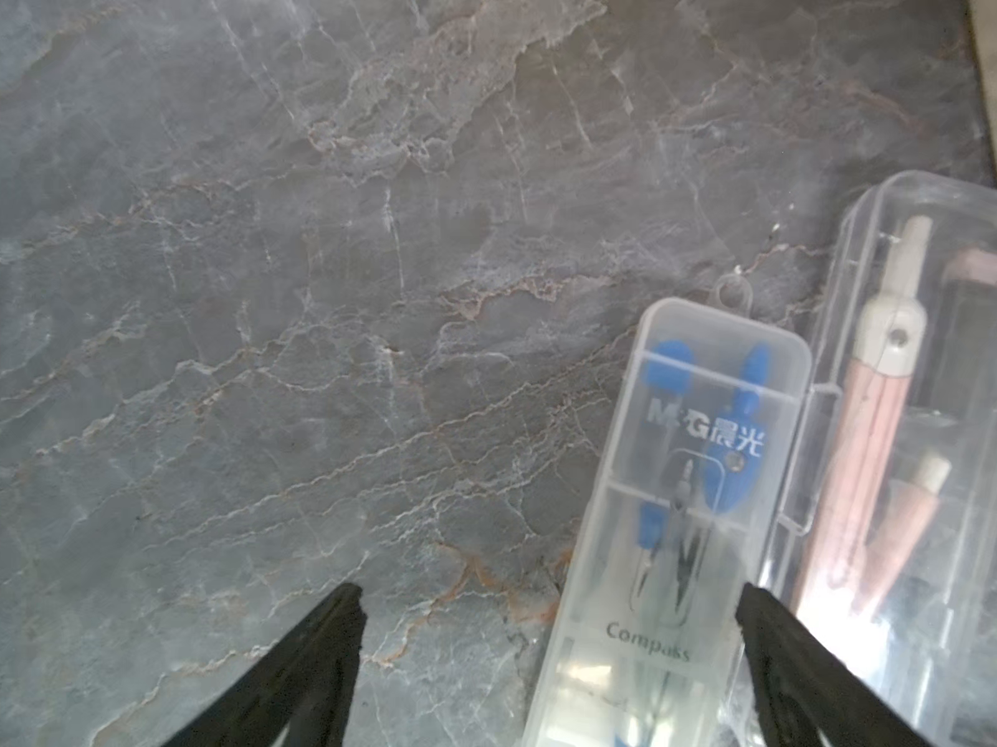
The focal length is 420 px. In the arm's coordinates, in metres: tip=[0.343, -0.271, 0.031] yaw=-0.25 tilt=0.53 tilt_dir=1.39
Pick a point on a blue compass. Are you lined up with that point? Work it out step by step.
Blue compass: at (672, 517)
Going straight down, the gripper lands at: (553, 566)
Error right in the picture ≈ 0.033 m
Error up in the picture ≈ 0.013 m
Picture right, in the arm's axes = (cos(yaw), sin(yaw)) = (cos(-0.25), sin(-0.25)) = (0.969, -0.247)
Picture up, in the arm's axes = (-sin(yaw), cos(yaw)) = (0.247, 0.969)
Move = error right × picture right + error up × picture up = 0.033 × (0.969, -0.247) + 0.013 × (0.247, 0.969) = (0.035, 0.004) m
Target = tip + move = (0.343, -0.271) + (0.035, 0.004) = (0.378, -0.267) m
Distance to move = √(0.035² + 0.004²) = 0.035 m
Lined up (within 0.02 m)? 0.035 ≥ 0.02, so no
